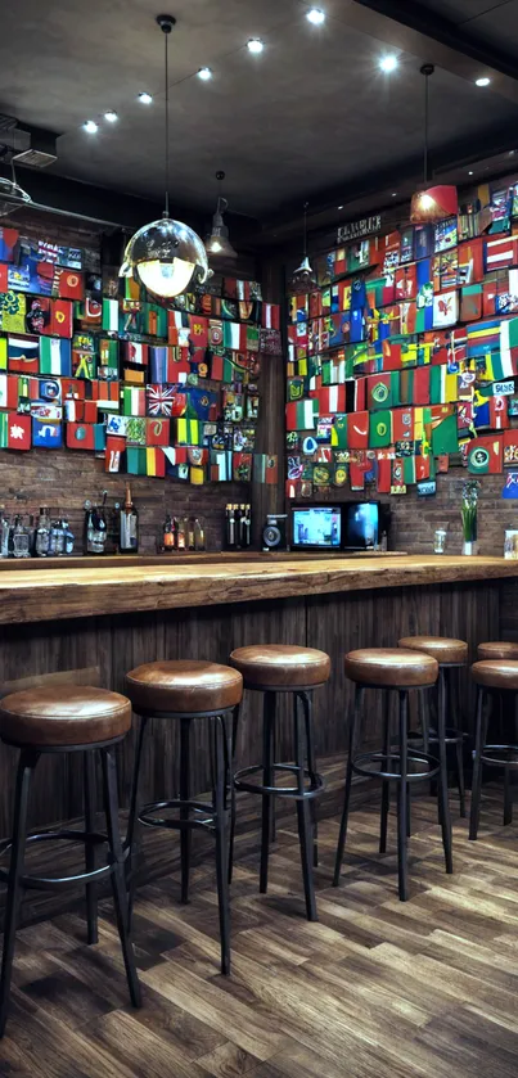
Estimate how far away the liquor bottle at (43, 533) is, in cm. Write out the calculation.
Edges: (43, 507), (41, 557)
Actual size ~ 33.5 cm
Size in pixels = sqrt((43 - 41)**2 + (557 - 507)**2) = 50 px
Focal length ~ 860 px
Depth = focal length * actual size / size in pixels = 860 * 33.5 / 50 = 576.2 cm
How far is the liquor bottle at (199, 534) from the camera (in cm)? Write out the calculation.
Edges: (199, 518), (200, 551)
Actual size ~ 25.0 cm
Size in pixels = sqrt((200 - 199)**2 + (551 - 518)**2) = 33 px
Depth = focal length * actual size / size in pixels = 860 * 25.0 / 33 = 651.5 cm
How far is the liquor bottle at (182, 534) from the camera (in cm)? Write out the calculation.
Edges: (181, 518), (181, 550)
Actual size ~ 24.9 cm
Size in pixels = 550 - 518 = 32 px
Depth = focal length * actual size / size in pixels = 860 * 24.9 / 32 = 669.2 cm
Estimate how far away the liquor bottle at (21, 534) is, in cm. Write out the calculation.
Edges: (20, 516), (19, 558)
Actual size ~ 27.8 cm
Size in pixels = sqrt((20 - 19)**2 + (558 - 516)**2) = 42 px
Depth = focal length * actual size / size in pixels = 860 * 27.8 / 42 = 569.2 cm
